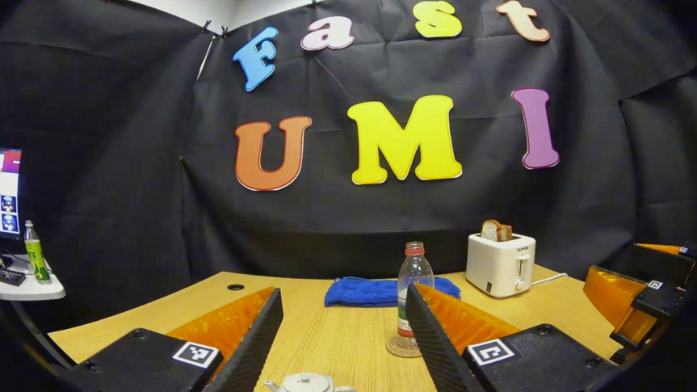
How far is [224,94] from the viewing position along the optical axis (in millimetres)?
973

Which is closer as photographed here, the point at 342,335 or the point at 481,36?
the point at 342,335

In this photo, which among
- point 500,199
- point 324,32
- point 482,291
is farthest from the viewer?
point 324,32

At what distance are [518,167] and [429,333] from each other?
2.571ft

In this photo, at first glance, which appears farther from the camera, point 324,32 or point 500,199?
point 324,32

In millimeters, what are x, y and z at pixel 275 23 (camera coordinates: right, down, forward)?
(-368, -963, 973)

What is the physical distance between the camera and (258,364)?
0.087m

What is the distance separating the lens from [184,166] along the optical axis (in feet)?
3.019

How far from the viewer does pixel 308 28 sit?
0.929 metres

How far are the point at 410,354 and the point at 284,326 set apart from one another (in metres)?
0.271

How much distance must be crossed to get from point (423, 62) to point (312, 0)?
73.7 centimetres

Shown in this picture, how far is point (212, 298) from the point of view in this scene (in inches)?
23.01

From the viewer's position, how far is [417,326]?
0.117 m

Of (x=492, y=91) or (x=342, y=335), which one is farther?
(x=492, y=91)

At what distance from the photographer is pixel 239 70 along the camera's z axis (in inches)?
39.08

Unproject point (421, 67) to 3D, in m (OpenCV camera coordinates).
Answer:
(0.262, -0.519, 0.792)

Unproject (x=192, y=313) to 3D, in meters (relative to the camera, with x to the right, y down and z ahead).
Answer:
(-0.368, 0.322, 0.474)

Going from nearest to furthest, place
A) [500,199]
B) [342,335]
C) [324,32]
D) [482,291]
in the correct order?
[342,335]
[482,291]
[500,199]
[324,32]

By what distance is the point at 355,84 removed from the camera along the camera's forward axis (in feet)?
2.795

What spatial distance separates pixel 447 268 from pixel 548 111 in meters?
0.697

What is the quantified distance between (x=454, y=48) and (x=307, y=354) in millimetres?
1112

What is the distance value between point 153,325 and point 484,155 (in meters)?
1.016

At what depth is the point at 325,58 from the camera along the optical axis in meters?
0.892
